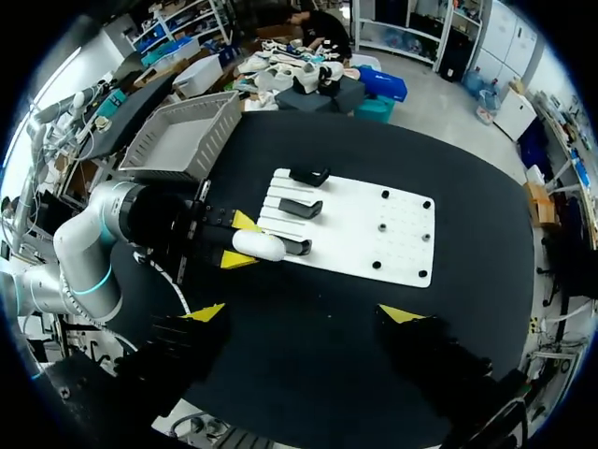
Q1. I'm wondering how far the black stands near 300,206 is from the surface at 440,92. Give it in centimeters. Roughly is fine. Leave out the unit.
A1. 257

Q2. From this vantage point, how far off is the black stands near 300,206 in centimeters? Roughly is fine. Leave out the unit.
A2. 30

Q3. What's the camera depth reading for the surface at 351,191 in centimeters? Roughly is fine. Leave out the unit.
A3. 32

Q4. Checking: how far is the surface at 440,92 from my camera right now in centimeters? Roughly is fine. Leave out the unit.
A4. 142

Q5. Which is nearer to us in this shot, the surface at 443,266 or the surface at 189,176?
A5. surface at 443,266

Q6. how far away is the surface at 284,181 from the camera in this shot
Give it in centimeters. Roughly is fine. Leave out the unit.
A6. 34

